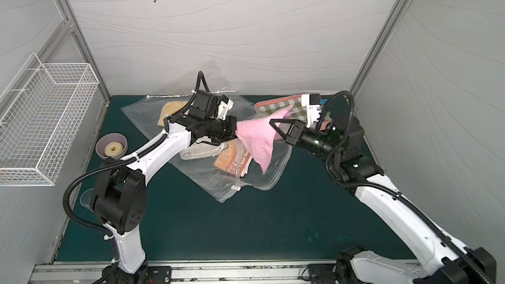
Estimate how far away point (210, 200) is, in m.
0.792
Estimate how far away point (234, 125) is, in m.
0.768
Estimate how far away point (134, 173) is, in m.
0.492
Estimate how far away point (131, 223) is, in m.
0.494
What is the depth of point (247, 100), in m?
1.229
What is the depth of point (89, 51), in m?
1.061
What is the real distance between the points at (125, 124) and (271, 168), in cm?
64.6
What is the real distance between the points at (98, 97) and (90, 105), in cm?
50.5
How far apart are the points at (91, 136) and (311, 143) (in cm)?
95.0
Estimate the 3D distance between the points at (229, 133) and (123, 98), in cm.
68.8
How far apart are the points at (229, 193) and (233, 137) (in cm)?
17.4
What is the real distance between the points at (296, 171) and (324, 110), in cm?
39.3
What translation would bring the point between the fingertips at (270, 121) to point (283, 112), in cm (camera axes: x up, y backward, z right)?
2.4, 0.7, 3.5
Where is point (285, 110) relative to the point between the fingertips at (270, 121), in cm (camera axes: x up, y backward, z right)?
3.0, 0.8, 4.0
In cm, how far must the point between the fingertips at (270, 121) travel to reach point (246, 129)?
7.3
